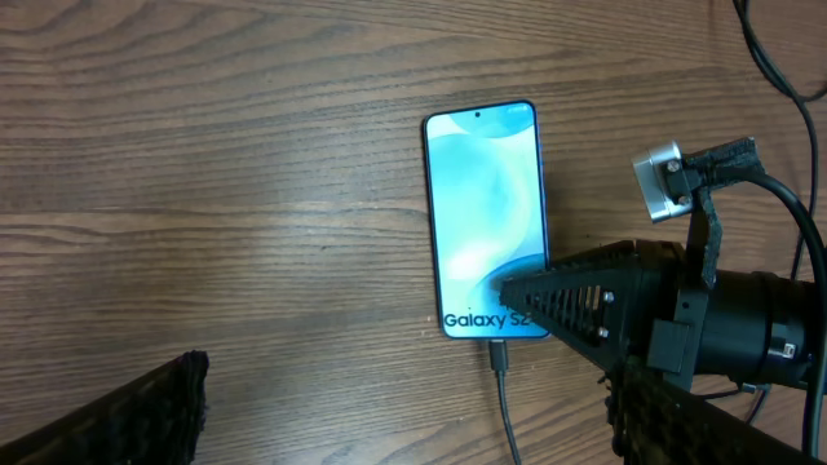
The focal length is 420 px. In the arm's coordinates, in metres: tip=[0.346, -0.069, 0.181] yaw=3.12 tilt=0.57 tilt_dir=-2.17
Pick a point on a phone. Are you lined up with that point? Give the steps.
Phone: pixel (483, 159)
Spot straight below the gripper: (316, 287)
Offset right in the picture ≈ 0.111 m
Offset up in the picture ≈ 0.088 m
Picture right, in the arm's axes = (cos(yaw), sin(yaw)) = (cos(3.12), sin(3.12)) = (-1.000, 0.022)
Picture up, in the arm's axes = (-sin(yaw), cos(yaw)) = (-0.022, -1.000)
Move = offset right × picture right + offset up × picture up = 0.111 × (-1.000, 0.022) + 0.088 × (-0.022, -1.000) = (-0.113, -0.086) m
Target = tip + move = (0.346, -0.069) + (-0.113, -0.086) = (0.233, -0.155) m
Length of the move = √((-0.113)² + (-0.086)²) = 0.142 m
Lined up (within 0.02 m)? 0.142 ≥ 0.02, so no
